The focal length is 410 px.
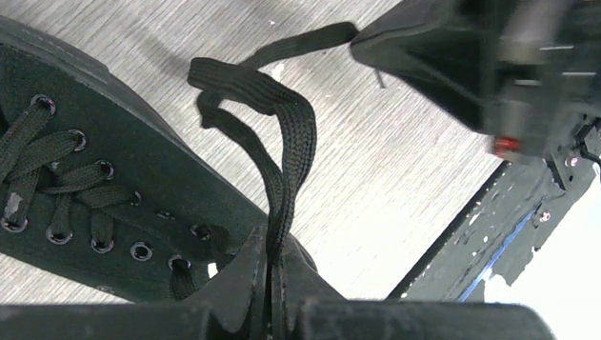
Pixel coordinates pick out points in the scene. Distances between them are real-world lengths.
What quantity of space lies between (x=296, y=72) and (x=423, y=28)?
0.100 meters

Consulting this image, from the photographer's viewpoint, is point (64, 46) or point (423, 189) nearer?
point (64, 46)

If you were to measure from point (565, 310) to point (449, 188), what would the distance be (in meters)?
0.258

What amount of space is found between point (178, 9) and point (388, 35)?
0.341 feet

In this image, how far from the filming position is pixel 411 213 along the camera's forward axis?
1.041 feet

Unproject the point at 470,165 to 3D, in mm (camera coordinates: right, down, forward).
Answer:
(136, -4, 338)

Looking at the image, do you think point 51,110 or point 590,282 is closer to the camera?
point 51,110

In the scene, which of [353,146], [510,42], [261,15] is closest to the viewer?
[510,42]

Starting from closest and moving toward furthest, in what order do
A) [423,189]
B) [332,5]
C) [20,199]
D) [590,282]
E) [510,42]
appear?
1. [510,42]
2. [20,199]
3. [332,5]
4. [423,189]
5. [590,282]

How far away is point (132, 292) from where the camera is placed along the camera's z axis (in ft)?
0.575

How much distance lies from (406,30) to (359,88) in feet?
0.331

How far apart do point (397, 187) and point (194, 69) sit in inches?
6.69

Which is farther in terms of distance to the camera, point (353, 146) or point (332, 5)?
point (353, 146)

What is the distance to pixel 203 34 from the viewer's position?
214mm

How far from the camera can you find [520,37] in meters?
0.122

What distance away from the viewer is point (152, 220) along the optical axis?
0.547 ft

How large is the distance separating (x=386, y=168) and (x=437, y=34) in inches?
5.55

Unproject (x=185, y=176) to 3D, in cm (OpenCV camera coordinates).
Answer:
(-5.4, 0.3, 18.8)

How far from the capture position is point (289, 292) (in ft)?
0.277

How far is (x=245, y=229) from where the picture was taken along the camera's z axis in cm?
20.3

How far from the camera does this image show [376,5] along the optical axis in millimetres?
263

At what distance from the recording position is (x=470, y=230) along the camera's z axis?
35.5 cm

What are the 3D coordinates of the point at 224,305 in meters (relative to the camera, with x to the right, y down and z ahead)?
(-0.015, 0.026, 0.077)
